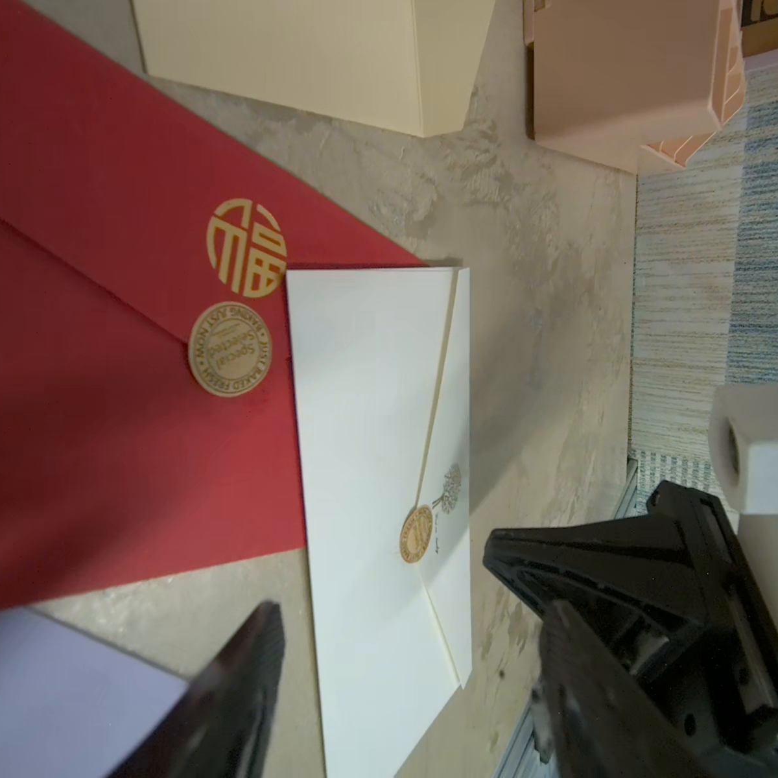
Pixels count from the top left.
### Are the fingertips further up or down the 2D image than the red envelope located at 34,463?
down

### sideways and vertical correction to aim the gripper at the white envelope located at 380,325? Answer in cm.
left: 1.5 centimeters; up: 2.8 centimeters

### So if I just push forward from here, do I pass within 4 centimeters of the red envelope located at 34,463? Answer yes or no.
no

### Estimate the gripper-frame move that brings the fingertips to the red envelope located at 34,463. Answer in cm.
left: 7.9 centimeters; up: 3.3 centimeters; forward: 1.0 centimeters

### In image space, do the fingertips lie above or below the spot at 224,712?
above

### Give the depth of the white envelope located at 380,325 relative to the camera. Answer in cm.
17.0 centimeters

